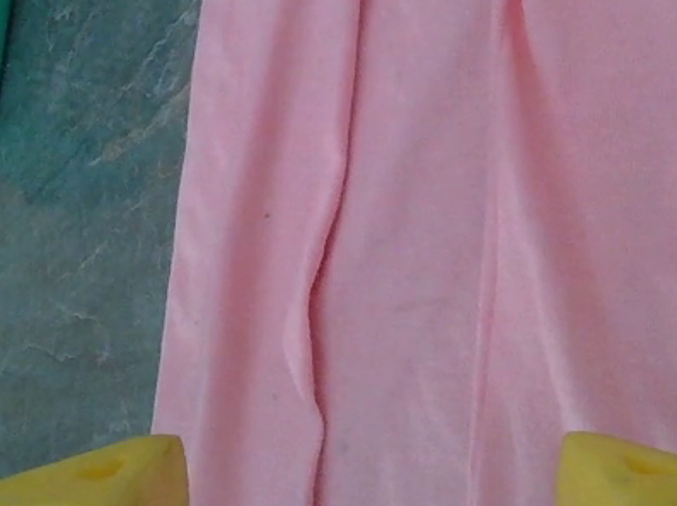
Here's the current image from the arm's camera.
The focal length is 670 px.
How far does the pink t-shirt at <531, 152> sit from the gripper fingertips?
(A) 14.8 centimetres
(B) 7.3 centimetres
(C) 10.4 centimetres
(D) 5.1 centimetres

C

